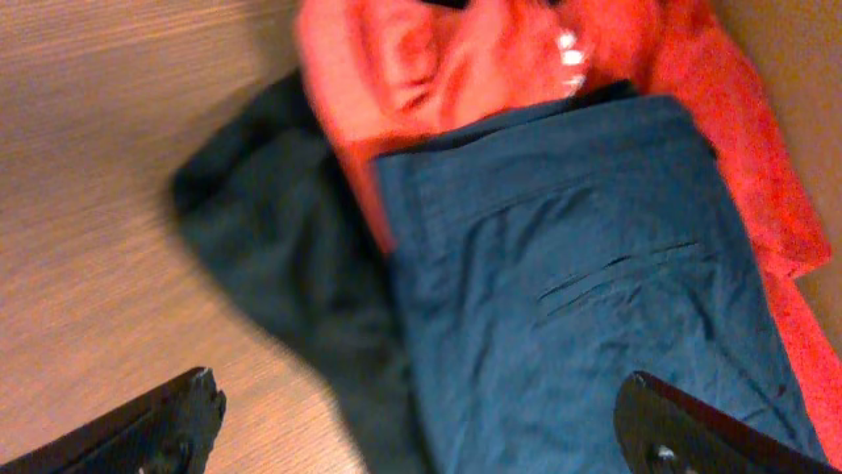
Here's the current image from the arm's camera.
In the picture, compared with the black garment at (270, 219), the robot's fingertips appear lower.
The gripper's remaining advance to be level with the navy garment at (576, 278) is 5.6 inches.
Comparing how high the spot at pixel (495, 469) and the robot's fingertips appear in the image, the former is lower.
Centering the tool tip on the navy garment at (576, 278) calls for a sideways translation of 3.6 inches right.
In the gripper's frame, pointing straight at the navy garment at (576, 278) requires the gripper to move down.
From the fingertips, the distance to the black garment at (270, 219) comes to 5.3 inches.
